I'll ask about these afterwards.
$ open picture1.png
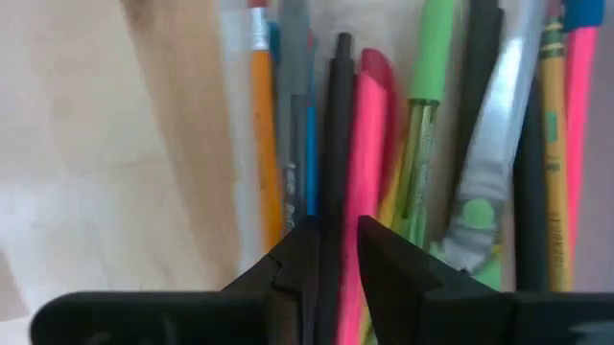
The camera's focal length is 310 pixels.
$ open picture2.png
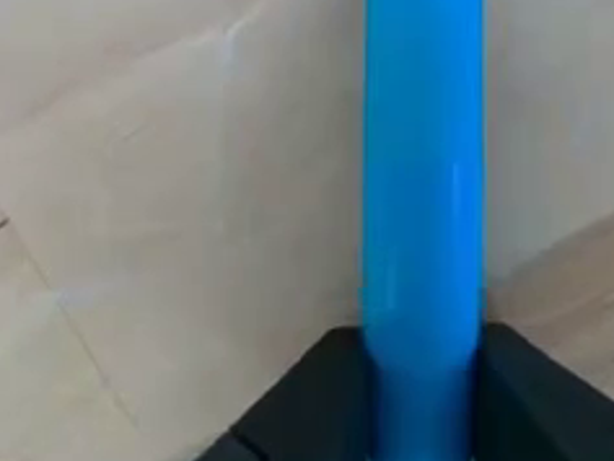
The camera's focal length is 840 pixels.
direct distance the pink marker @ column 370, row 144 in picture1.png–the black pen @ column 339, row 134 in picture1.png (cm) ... 1.1
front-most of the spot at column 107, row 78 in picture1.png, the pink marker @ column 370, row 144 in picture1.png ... pink marker @ column 370, row 144 in picture1.png
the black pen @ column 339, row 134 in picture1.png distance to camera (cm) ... 10.9
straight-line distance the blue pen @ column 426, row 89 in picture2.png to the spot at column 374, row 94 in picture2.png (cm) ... 0.6
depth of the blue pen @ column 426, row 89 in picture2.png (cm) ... 8.9
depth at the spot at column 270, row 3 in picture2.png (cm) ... 10.0
